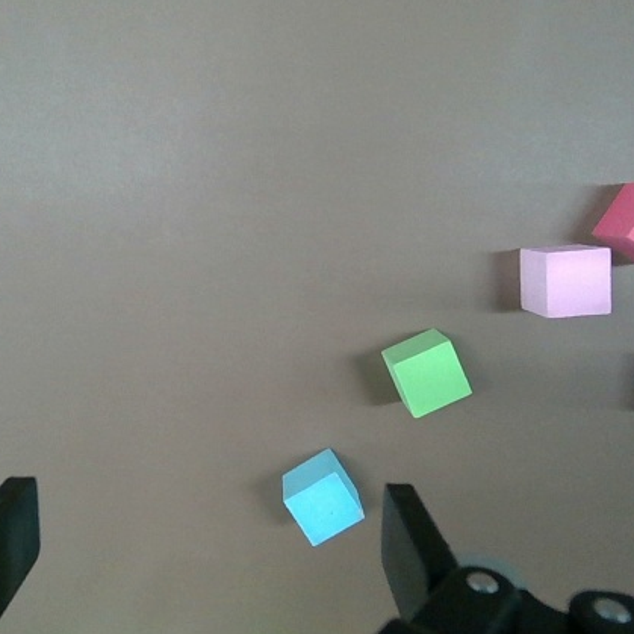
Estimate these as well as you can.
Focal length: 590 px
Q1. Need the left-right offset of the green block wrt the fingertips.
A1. right 177 mm

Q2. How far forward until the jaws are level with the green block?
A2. 396 mm

